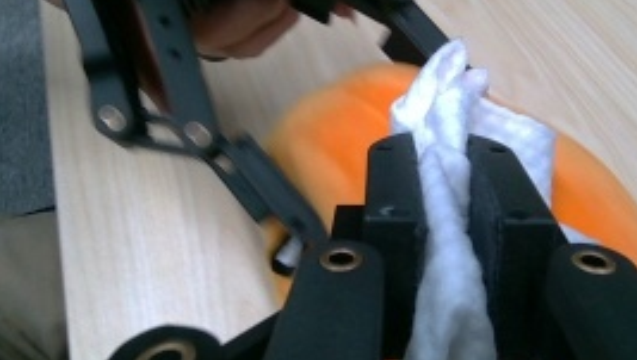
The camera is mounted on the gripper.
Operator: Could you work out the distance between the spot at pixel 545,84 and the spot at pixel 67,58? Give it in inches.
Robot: They're about 11 in apart.
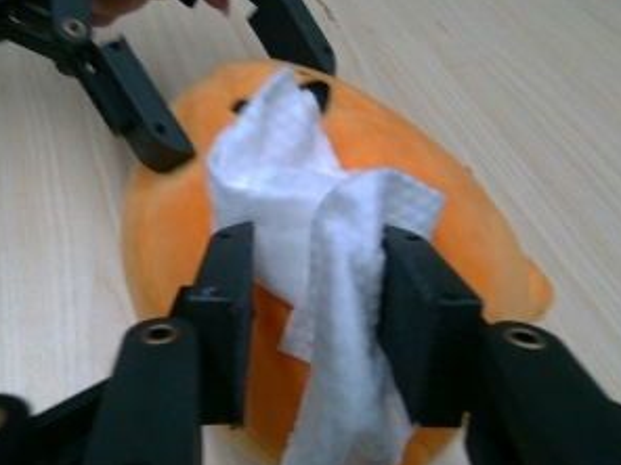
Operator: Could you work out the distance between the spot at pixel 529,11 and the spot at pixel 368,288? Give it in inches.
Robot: They're about 15 in apart.
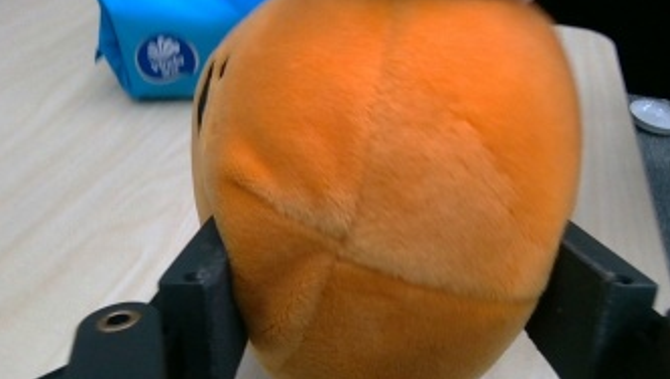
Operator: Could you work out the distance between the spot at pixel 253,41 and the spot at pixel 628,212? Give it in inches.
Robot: They're about 9 in apart.
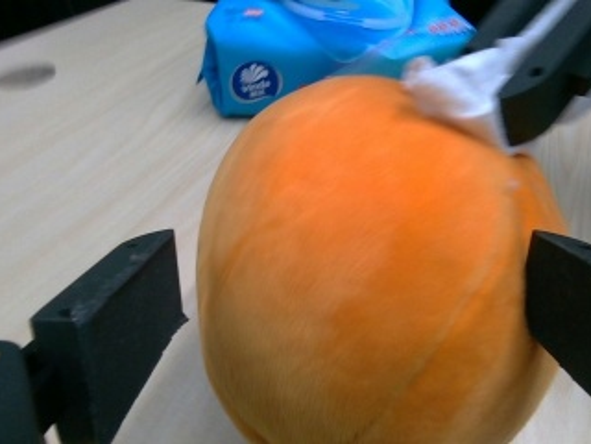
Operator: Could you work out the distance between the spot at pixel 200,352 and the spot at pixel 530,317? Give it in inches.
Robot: They're about 5 in apart.
